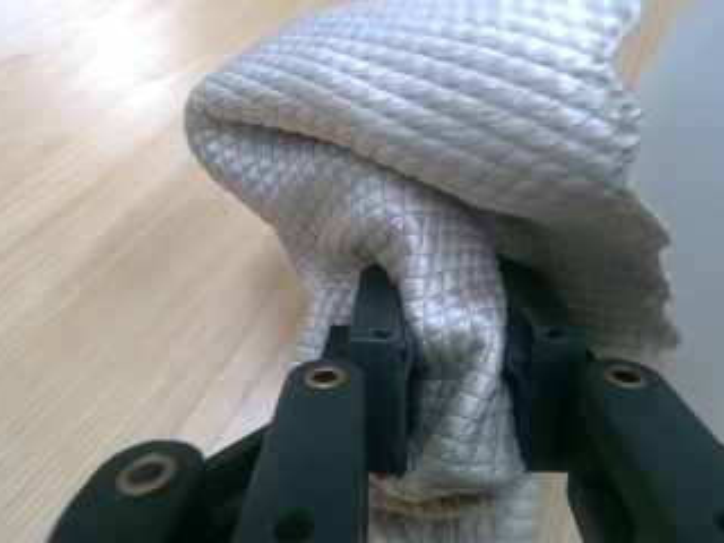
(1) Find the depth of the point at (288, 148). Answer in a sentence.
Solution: I'd estimate 9.7 cm.
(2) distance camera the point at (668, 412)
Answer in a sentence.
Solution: It's about 6.0 cm away.
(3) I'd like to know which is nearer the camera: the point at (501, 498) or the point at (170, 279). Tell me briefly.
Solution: Should be the point at (501, 498).
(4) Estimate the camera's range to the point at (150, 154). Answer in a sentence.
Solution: I'd say 18.9 cm.
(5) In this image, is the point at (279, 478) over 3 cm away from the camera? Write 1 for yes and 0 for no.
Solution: 1
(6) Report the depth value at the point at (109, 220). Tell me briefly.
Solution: Roughly 17.4 cm from the viewpoint.
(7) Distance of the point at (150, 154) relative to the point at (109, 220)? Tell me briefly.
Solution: Approximately 3.1 cm.
